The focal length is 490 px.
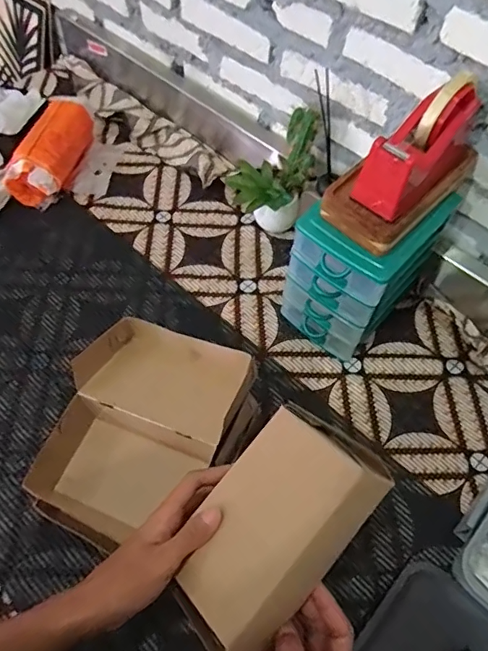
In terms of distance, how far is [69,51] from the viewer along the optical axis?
1055 millimetres

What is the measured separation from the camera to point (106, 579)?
366 millimetres

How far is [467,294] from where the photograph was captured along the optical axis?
2.462 ft

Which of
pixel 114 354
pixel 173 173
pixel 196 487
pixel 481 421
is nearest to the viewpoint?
pixel 196 487

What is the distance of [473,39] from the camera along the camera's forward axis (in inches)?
21.33

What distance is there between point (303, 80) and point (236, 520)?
626 millimetres

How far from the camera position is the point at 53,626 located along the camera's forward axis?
0.35 metres

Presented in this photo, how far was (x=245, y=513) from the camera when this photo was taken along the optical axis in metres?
0.39

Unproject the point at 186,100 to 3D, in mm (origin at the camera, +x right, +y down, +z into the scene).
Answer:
(-112, -443, 960)

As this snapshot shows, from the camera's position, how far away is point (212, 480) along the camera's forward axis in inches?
16.51

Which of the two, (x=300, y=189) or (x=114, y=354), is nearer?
(x=114, y=354)

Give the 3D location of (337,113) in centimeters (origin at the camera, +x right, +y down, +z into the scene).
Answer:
(13.8, -31.3, 71.8)

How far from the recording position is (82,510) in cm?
53.5

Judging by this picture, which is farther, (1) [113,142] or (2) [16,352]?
(1) [113,142]

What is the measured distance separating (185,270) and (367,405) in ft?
1.17

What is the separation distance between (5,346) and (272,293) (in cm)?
40.8

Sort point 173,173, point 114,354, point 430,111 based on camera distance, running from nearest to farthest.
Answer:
point 430,111 < point 114,354 < point 173,173

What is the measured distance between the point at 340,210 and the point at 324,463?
313mm

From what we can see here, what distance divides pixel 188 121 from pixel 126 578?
0.86m

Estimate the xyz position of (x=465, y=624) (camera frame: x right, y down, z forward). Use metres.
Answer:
(0.245, 0.330, 0.532)

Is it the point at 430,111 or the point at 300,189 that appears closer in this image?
the point at 430,111

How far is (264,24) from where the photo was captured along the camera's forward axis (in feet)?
2.35

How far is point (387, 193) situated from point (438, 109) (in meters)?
0.10
